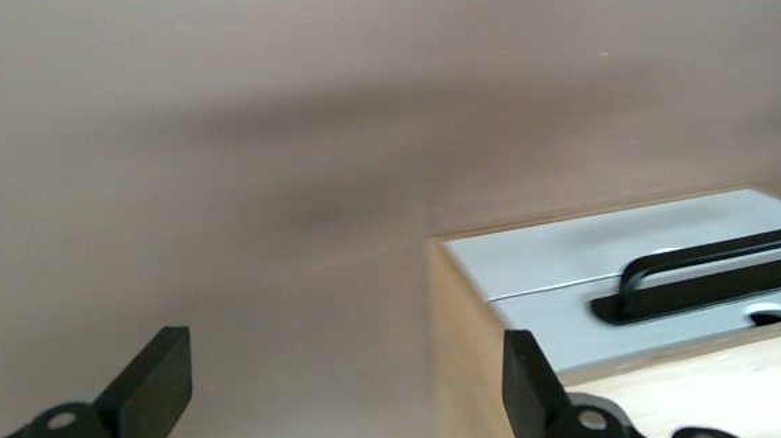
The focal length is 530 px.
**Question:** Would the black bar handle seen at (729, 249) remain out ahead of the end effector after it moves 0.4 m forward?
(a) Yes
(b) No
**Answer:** (b) No

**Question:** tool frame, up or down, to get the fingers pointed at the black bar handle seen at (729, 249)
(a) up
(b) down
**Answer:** (b) down

